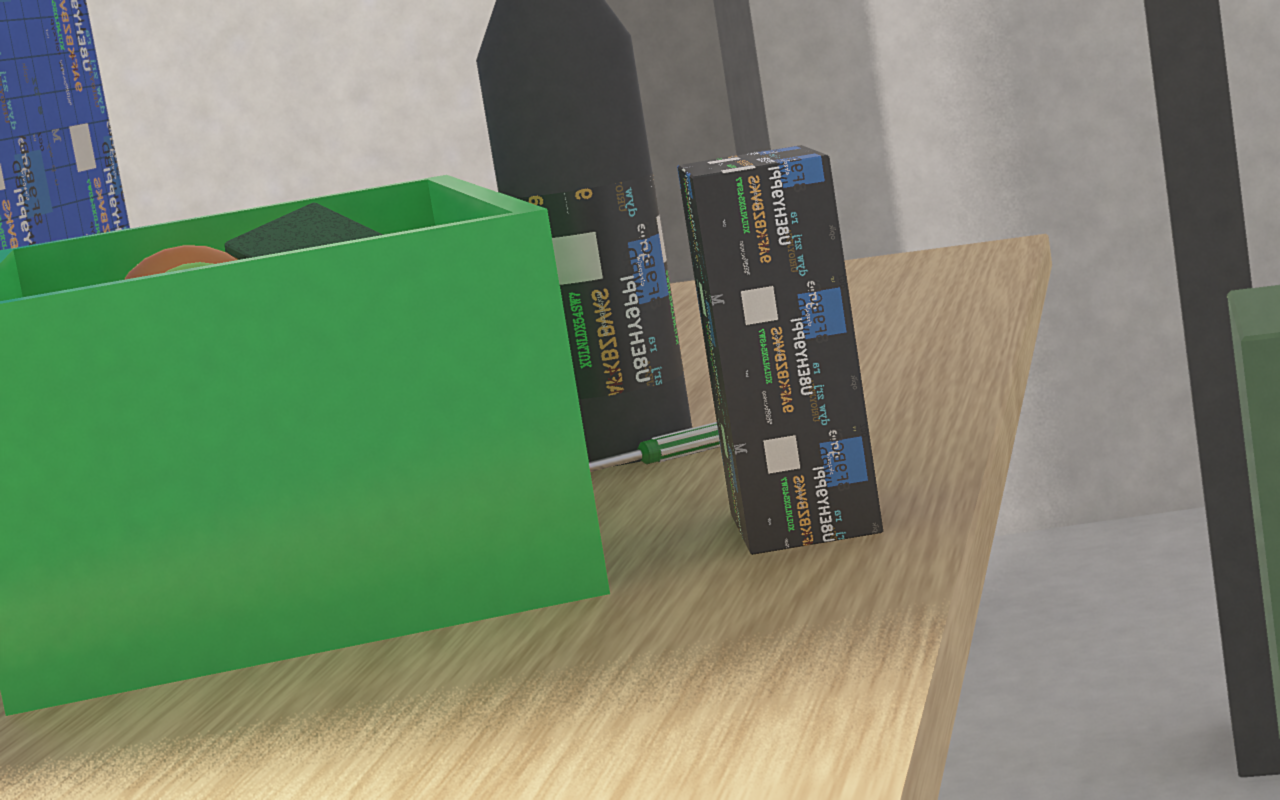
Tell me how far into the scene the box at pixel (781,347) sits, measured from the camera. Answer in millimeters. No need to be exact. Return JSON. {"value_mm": 1051}
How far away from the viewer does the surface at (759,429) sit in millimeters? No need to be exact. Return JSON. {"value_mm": 1056}
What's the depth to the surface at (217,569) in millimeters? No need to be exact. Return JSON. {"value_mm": 1001}
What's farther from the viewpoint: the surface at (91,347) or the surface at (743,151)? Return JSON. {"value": "surface at (743,151)"}
